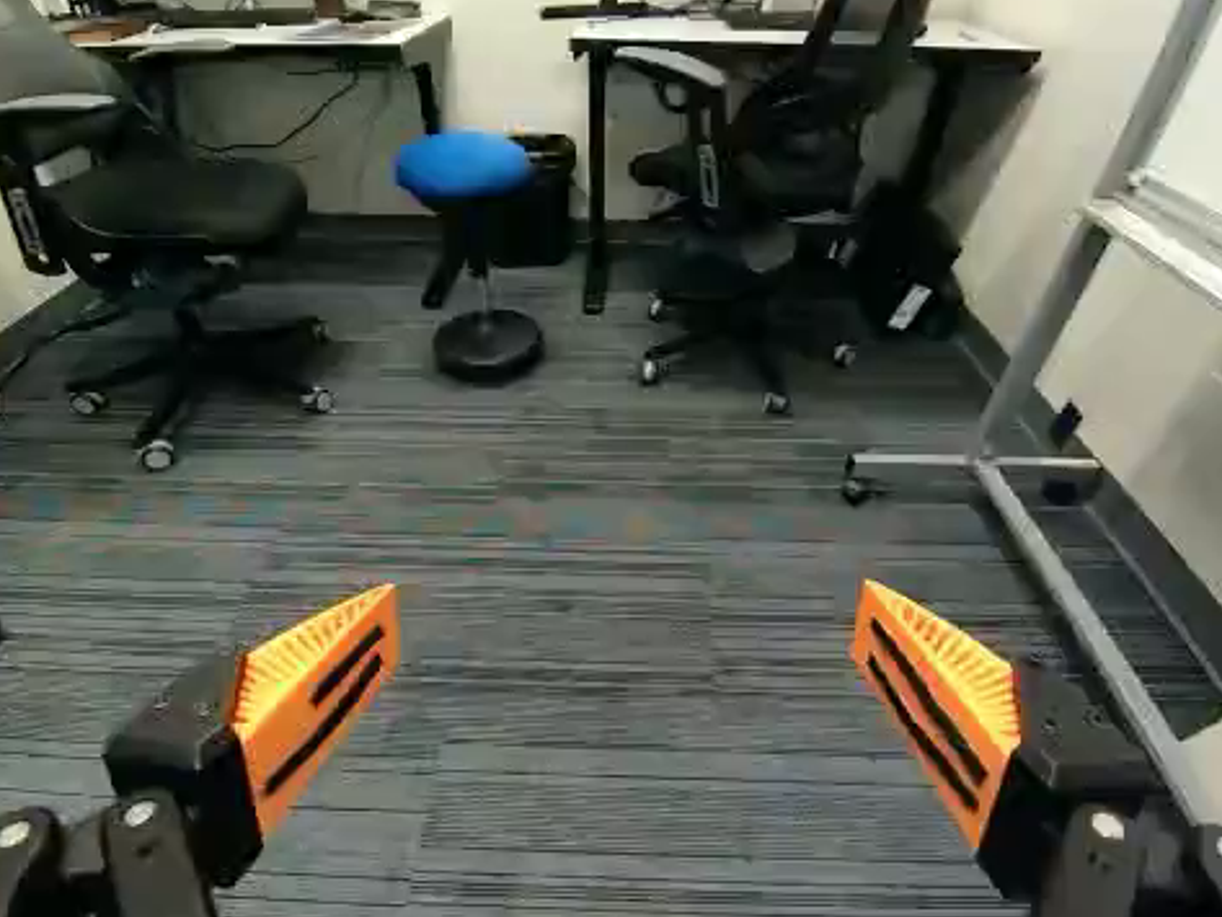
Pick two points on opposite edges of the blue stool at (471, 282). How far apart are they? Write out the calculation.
True size ≈ 61.2 cm
Endpoints: (460, 132), (479, 381)
Size in the image = √((479 - 460)² + (381 - 132)²) = 250 px
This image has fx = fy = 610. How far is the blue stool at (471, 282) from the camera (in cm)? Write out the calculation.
Distance from the camera = focal length × true size / size in the image = 610 × 61.2 / 250 = 149.3 cm
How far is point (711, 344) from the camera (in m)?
1.916
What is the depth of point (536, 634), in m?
1.136
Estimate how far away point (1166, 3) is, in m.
1.198
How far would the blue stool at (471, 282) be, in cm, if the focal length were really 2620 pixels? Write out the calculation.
Distance from the camera = focal length × true size / size in the image = 2620 × 61.2 / 250 = 641.4 cm
